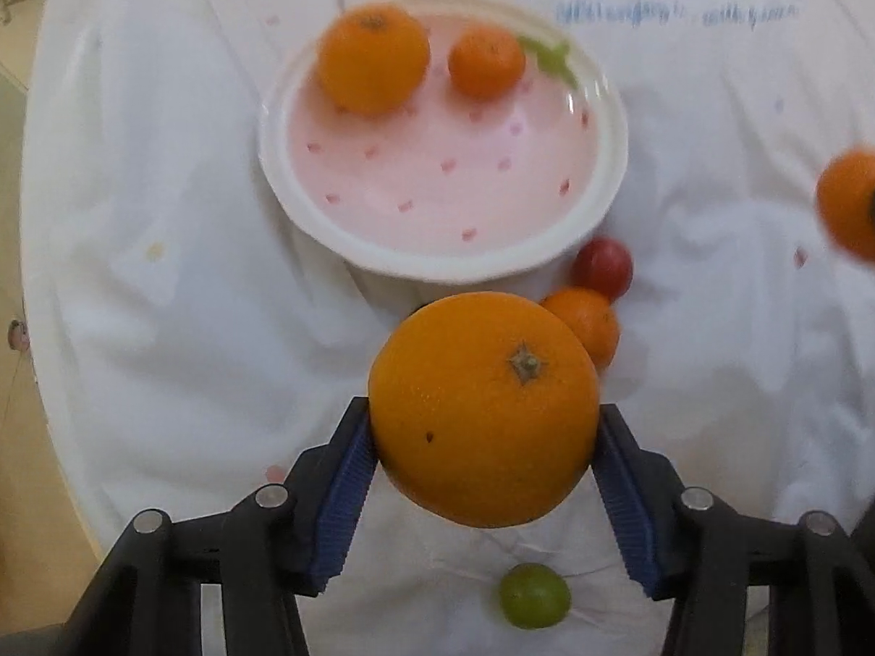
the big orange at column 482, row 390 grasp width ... 6 cm
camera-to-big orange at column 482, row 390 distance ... 9 cm
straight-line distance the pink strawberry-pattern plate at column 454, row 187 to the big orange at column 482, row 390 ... 17 cm
